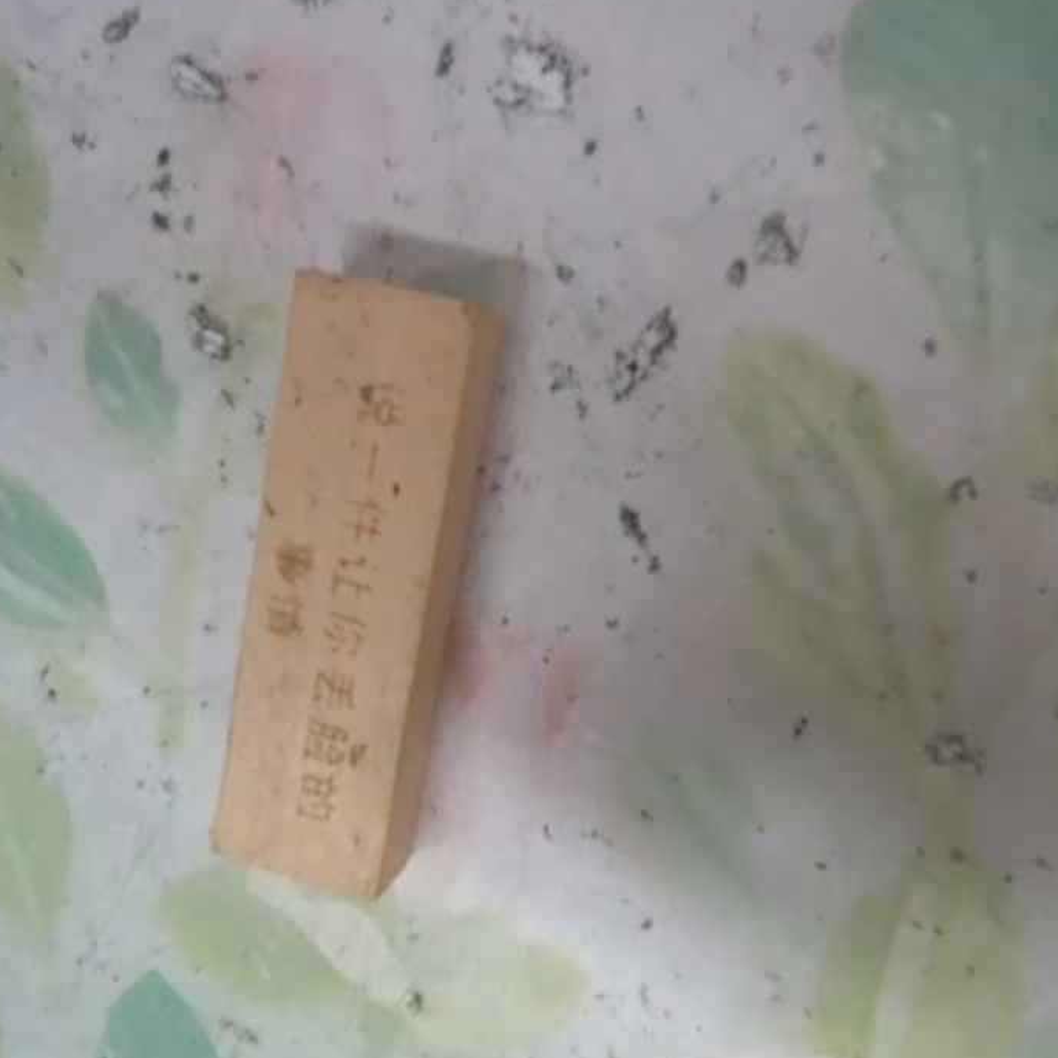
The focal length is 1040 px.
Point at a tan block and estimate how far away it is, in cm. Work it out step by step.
Pixel: (357, 579)
Opposite edges: (309, 884), (404, 288)
Apparent span = sqrt((404 - 309)^2 + (884 - 288)^2) = 604 px
Real span: about 7.5 cm
Distance from the camera = focal length * real span / apparent span = 1040 * 7.5 / 604 = 12.9 cm
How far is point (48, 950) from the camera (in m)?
0.166
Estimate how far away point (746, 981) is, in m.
0.147
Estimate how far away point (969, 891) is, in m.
0.140
